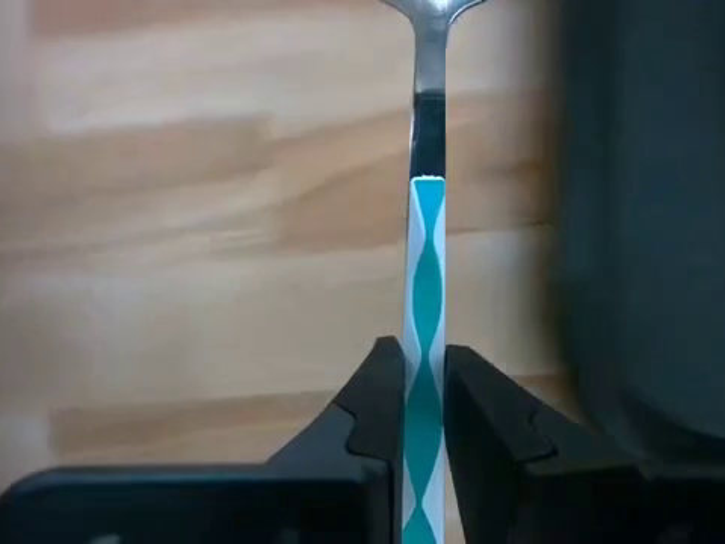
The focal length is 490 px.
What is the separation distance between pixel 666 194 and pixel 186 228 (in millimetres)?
143

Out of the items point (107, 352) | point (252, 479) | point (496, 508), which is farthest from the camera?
point (107, 352)

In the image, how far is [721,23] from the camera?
0.429 feet

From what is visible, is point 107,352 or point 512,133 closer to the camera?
point 512,133

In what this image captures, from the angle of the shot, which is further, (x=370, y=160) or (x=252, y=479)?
(x=370, y=160)

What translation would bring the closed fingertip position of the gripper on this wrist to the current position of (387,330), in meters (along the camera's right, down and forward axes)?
(-0.006, -0.002, 0.042)

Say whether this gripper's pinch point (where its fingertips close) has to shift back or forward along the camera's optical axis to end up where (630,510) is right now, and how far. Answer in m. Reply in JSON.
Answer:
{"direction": "back", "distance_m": 0.070}

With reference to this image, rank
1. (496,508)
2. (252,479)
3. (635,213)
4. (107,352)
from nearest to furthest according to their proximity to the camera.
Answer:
(252,479) < (496,508) < (635,213) < (107,352)

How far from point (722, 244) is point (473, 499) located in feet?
0.37

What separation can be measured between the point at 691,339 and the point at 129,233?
0.17 m

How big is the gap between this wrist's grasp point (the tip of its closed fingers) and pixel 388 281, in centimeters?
4.4

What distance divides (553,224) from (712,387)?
68mm

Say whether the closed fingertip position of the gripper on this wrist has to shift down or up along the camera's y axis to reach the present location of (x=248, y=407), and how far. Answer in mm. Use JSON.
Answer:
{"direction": "down", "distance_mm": 24}

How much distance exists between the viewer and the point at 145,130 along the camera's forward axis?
152 mm

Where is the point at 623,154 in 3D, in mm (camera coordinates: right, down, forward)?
(74, -33, 137)

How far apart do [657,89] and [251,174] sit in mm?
120

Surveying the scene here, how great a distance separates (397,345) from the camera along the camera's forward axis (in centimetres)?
10.2

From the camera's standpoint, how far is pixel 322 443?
0.06 meters

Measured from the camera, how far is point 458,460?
0.09m

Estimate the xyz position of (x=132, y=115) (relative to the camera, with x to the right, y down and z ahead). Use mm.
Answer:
(-70, -48, 151)

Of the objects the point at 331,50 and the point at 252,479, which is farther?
the point at 331,50

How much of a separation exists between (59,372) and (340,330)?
95mm

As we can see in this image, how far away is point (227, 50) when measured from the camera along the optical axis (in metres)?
0.15

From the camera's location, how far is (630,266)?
0.14 m

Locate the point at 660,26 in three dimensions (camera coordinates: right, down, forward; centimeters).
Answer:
(8.3, -6.8, 13.2)

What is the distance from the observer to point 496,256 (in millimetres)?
145

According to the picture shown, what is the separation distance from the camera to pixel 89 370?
0.16 metres
